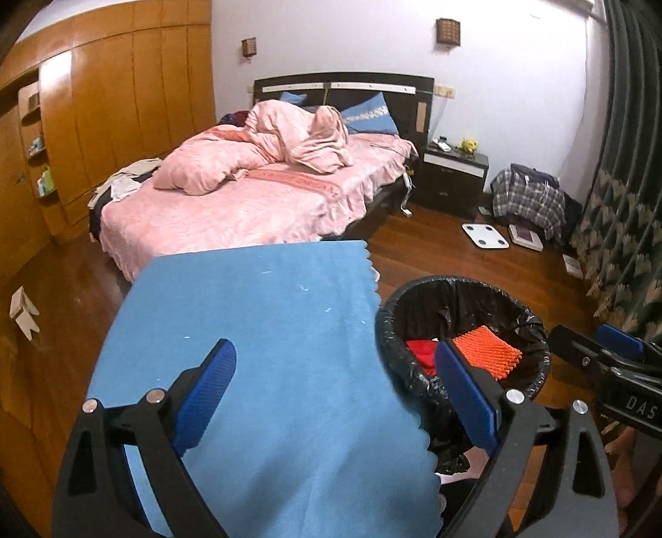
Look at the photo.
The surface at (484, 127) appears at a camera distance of 64 inches.
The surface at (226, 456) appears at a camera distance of 11 inches.
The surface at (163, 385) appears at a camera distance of 14 inches.
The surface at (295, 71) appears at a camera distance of 85 inches.
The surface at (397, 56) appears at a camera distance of 65 inches.
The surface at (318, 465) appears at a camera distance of 11 inches.
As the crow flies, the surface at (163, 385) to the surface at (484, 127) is 94 inches.
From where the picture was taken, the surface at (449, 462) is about 14 inches away.
